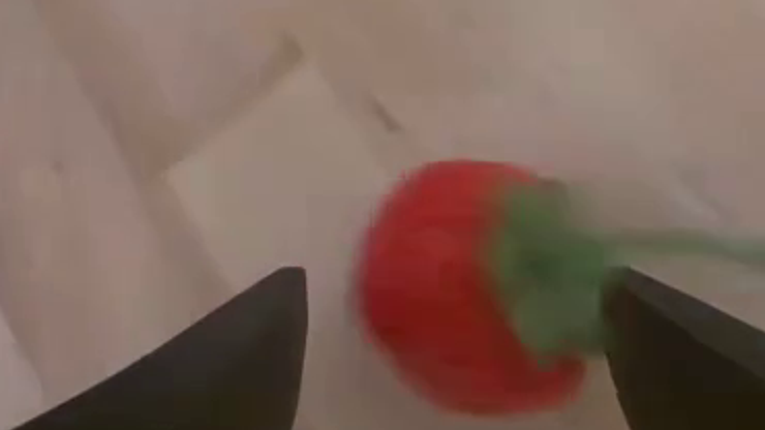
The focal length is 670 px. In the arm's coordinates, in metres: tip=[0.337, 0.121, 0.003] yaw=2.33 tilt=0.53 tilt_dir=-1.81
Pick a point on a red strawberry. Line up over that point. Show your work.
Red strawberry: pixel (484, 265)
Spot straight below the gripper: (465, 287)
Error right in the image: about 0.003 m
Error up in the image: about 0.004 m
Image right, in the arm's axes = (cos(yaw), sin(yaw)) = (cos(2.33), sin(2.33)) = (-0.688, 0.725)
Image up, in the arm's axes = (-sin(yaw), cos(yaw)) = (-0.725, -0.688)
Move = error right * image right + error up * image up = 0.003 * (-0.688, 0.725) + 0.004 * (-0.725, -0.688) = (-0.005, -0.001) m
Target = tip + move = (0.337, 0.121) + (-0.005, -0.001) = (0.332, 0.120) m
Distance to move = sqrt((-0.005)^2 + (-0.001)^2) = 0.005 m
Lined up before moving (within 0.02 m)? 0.005 < 0.02, so yes
